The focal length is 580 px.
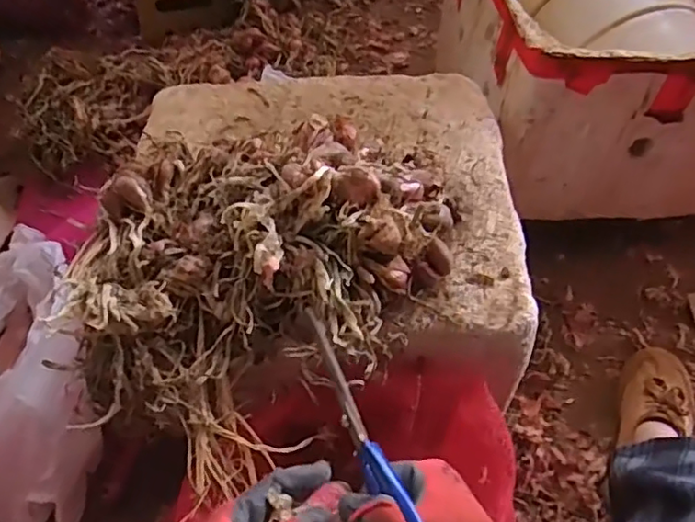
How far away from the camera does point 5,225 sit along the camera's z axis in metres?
0.995

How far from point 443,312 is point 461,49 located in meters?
0.642

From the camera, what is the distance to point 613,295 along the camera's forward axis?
3.180 feet

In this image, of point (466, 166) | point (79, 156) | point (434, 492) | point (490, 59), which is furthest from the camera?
point (79, 156)

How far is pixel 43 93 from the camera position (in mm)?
1022

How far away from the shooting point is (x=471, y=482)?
0.611m

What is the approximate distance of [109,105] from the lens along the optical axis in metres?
1.101

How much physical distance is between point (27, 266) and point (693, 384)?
0.983 m

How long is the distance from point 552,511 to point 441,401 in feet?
0.922

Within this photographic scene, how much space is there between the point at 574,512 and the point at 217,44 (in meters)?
1.035

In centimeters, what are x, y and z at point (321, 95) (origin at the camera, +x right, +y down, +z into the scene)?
(-3.6, -22.5, 79.3)

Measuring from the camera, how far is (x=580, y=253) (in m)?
1.020

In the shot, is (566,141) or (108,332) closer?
(108,332)

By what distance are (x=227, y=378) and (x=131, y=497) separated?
1.243 feet

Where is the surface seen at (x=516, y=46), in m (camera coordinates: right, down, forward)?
(0.227, -0.289, 0.788)

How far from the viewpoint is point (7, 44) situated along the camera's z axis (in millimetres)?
1494

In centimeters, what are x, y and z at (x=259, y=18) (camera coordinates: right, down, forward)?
(-17.4, -48.1, 116.1)

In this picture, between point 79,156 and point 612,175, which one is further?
point 79,156

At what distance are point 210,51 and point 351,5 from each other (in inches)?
20.43

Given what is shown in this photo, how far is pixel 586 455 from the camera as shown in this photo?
81.9cm

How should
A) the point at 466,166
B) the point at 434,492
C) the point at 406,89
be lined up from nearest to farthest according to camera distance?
1. the point at 434,492
2. the point at 466,166
3. the point at 406,89

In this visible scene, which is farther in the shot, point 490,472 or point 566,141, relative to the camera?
point 566,141

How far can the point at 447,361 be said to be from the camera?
1.997 ft
